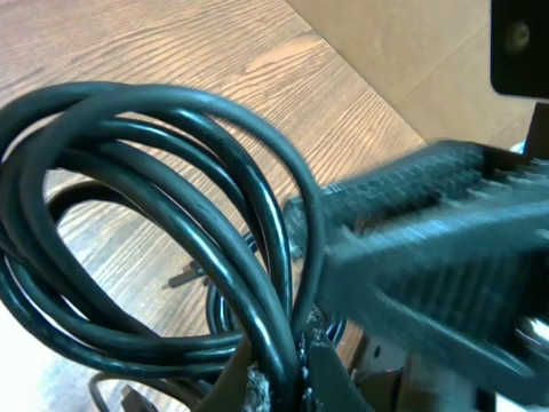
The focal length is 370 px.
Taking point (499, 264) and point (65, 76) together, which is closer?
point (499, 264)

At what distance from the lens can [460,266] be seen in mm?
84

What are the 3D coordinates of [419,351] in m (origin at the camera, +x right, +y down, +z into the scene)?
(0.035, 0.035, 0.088)

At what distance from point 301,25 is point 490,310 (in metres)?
0.744

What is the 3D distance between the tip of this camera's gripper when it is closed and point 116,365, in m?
0.049

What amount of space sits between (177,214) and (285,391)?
43 millimetres

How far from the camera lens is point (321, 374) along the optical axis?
6.6 cm

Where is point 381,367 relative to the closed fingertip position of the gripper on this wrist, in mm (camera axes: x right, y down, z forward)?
(120, 153, 326)

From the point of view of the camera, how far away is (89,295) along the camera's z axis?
98 millimetres

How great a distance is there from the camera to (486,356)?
0.290ft

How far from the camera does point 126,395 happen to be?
1.043 ft

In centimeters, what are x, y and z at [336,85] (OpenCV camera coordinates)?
(11.8, -22.7, 69.4)

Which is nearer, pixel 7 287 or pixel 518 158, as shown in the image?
pixel 7 287

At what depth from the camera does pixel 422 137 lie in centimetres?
76.1

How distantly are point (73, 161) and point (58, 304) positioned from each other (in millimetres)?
43

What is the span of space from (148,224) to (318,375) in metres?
0.360

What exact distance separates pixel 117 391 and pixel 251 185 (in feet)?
1.016

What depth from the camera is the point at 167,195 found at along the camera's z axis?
0.080m

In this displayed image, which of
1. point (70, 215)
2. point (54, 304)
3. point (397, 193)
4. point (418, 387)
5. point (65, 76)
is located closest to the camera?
point (54, 304)

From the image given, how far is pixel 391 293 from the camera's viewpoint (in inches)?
3.37

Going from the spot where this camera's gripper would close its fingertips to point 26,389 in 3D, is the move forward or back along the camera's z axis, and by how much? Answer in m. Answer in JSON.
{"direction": "forward", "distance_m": 0.196}

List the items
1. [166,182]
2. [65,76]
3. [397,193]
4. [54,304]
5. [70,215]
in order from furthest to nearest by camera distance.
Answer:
[65,76]
[70,215]
[397,193]
[54,304]
[166,182]

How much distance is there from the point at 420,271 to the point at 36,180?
0.085 m

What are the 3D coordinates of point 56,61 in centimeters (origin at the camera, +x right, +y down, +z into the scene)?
(-24.7, -16.5, 43.3)

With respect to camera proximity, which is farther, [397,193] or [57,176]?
[57,176]

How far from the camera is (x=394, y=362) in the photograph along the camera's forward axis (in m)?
0.430

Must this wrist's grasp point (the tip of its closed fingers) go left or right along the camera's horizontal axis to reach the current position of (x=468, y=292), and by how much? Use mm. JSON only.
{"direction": "right", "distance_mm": 43}
